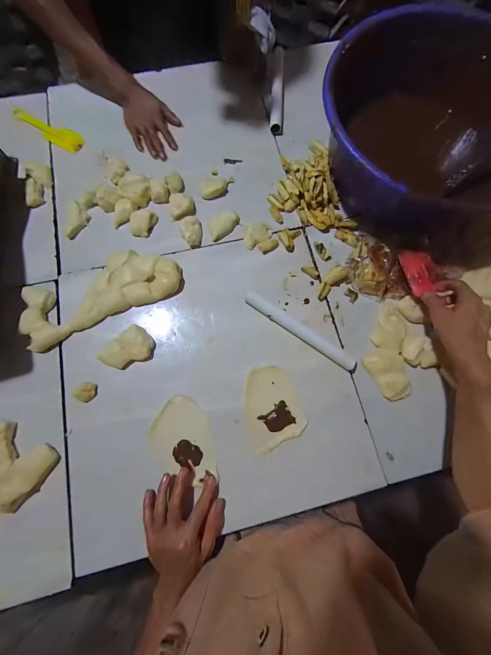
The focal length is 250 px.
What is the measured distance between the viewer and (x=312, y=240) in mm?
505

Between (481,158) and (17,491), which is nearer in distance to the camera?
(17,491)

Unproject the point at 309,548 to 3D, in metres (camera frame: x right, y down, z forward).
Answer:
(0.085, 0.294, 0.327)

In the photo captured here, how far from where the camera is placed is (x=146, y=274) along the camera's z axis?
462 mm

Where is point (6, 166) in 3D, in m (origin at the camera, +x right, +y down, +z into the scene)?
(-0.471, -0.317, 0.484)

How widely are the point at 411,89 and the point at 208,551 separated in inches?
38.87

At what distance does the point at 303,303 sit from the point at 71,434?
46.0 centimetres

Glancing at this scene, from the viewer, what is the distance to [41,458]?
37.6 centimetres

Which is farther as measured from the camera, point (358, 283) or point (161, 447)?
point (358, 283)

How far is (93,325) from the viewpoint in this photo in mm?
445

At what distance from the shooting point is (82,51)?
1.725ft

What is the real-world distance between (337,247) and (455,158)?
1.105ft

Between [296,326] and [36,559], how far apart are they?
615 millimetres

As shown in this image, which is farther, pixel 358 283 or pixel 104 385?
pixel 358 283

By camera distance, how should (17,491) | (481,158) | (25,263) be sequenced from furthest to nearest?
(481,158), (25,263), (17,491)

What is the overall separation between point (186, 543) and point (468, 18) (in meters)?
1.021

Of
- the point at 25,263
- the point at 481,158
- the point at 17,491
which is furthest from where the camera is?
the point at 481,158

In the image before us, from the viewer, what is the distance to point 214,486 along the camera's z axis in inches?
15.09

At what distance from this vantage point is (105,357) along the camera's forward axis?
41.9 cm

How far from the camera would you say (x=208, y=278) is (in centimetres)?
47.2

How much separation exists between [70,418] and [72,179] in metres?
0.495

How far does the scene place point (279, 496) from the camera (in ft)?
1.312

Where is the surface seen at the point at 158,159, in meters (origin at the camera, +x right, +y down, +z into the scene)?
(-0.193, -0.373, 0.545)
